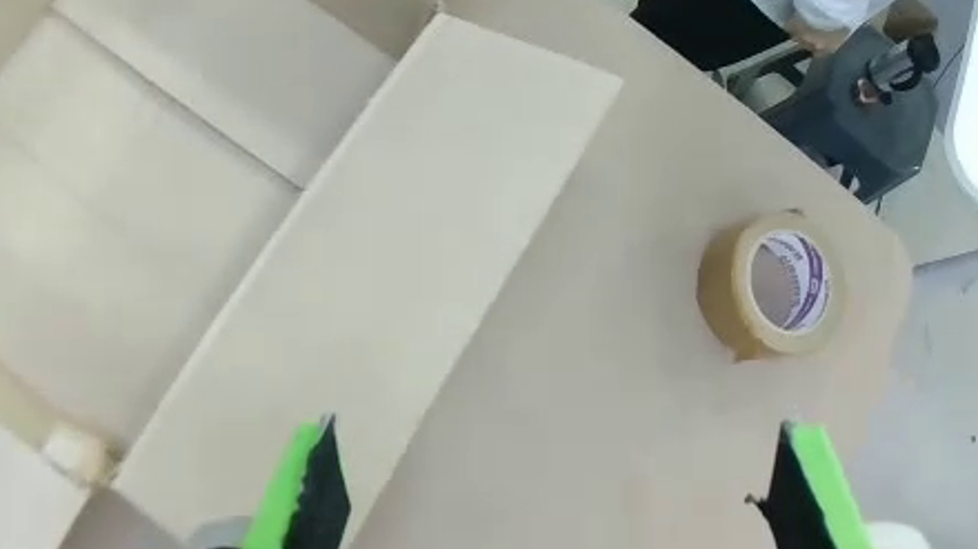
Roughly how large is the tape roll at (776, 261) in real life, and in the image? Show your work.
True size ≈ 10.5 cm
Edges: (748, 224), (792, 355)
Size in the image = √((792 − 748)² + (355 − 224)²) = 138 px
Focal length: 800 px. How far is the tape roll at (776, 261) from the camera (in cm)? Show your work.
Depth = focal length × true size ÷ size in the image = 800 × 10.5 ÷ 138 = 60.9 cm
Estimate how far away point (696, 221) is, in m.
0.623
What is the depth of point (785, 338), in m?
0.568
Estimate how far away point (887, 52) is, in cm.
134.7
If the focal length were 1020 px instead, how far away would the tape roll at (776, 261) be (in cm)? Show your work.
Depth = focal length × true size ÷ size in the image = 1020 × 10.5 ÷ 138 = 77.6 cm
